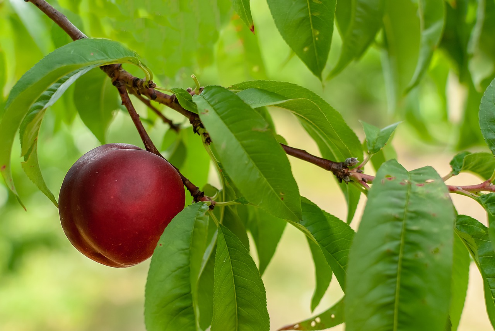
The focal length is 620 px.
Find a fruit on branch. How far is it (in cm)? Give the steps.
Pixel: (119, 203)
Opposite edges: (74, 246), (164, 160)
Size in pixels = √((164 - 74)² + (246 - 160)²) = 124 px
True size ≈ 6.2 cm
Depth = focal length × true size / size in pixels = 620 × 6.2 / 124 = 31.0 cm
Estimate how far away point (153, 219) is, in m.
0.309
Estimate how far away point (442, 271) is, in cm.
23.4
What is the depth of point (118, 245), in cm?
30.6
